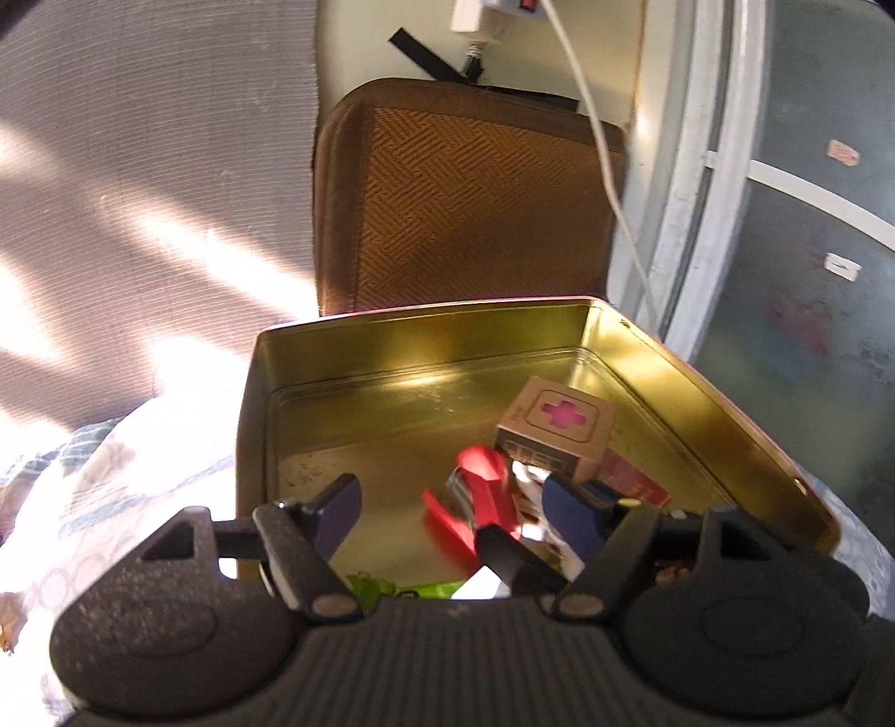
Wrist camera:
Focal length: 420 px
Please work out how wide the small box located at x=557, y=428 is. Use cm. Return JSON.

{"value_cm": 6.4}

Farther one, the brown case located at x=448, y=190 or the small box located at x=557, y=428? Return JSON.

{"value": "brown case"}

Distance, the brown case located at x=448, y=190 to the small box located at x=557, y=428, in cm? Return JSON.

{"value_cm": 21.3}

